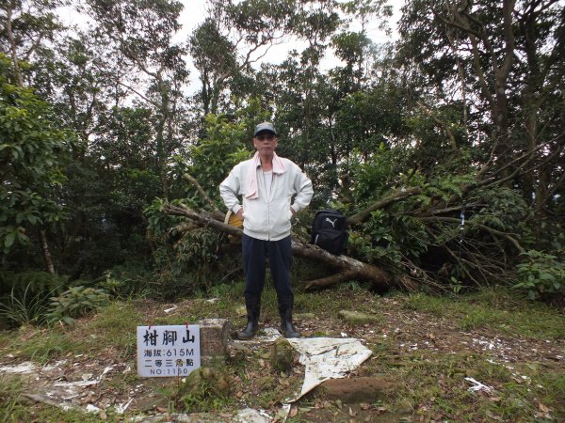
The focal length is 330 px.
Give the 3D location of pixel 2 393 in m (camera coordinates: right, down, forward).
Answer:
(-1.73, 1.12, 2.05)

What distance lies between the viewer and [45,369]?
2469 millimetres

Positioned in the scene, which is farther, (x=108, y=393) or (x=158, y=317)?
(x=158, y=317)

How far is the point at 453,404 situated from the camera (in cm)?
203

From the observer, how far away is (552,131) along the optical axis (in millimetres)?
6641

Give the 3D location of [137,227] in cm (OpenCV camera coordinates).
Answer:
(-399, 43, 913)

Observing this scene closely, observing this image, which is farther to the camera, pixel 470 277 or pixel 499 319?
pixel 470 277

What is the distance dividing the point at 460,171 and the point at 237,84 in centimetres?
937

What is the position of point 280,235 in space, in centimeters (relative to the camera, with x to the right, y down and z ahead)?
(-2, 20, 283)

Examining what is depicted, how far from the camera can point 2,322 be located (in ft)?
12.0

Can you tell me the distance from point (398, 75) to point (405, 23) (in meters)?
1.58

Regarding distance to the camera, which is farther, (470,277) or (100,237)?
(100,237)

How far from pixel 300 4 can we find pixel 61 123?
943 cm

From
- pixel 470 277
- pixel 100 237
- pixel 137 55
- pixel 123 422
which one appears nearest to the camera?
pixel 123 422

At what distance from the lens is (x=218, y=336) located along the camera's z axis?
2.38 meters

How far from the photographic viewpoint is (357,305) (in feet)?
12.7

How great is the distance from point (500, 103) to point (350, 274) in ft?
20.1

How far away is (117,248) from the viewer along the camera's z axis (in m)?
8.91

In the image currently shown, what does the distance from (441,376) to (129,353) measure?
235cm

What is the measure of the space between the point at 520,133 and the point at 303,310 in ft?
18.7

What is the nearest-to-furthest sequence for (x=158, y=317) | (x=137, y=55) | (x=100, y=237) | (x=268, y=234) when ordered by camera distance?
(x=268, y=234), (x=158, y=317), (x=100, y=237), (x=137, y=55)

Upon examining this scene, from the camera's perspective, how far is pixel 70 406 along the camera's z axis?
2.03m

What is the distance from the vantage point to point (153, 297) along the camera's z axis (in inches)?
185
